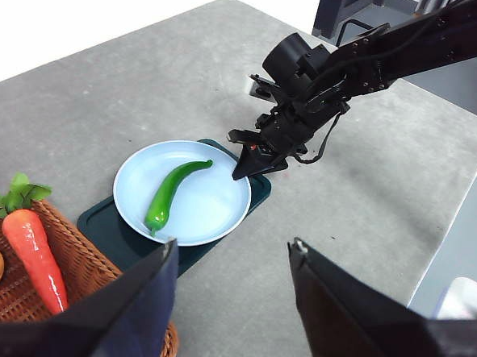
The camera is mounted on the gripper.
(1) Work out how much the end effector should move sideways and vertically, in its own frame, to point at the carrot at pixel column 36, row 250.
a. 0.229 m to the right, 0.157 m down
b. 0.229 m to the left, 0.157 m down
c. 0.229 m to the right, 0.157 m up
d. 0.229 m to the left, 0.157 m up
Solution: b. 0.229 m to the left, 0.157 m down
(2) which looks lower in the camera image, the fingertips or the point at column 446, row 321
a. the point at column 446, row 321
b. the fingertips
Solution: a. the point at column 446, row 321
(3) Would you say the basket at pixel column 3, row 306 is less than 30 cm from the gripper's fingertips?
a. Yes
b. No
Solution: b. No
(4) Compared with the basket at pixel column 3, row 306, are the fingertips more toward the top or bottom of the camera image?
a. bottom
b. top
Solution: b. top
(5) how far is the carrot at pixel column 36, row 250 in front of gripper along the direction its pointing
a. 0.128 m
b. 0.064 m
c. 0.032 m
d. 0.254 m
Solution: d. 0.254 m
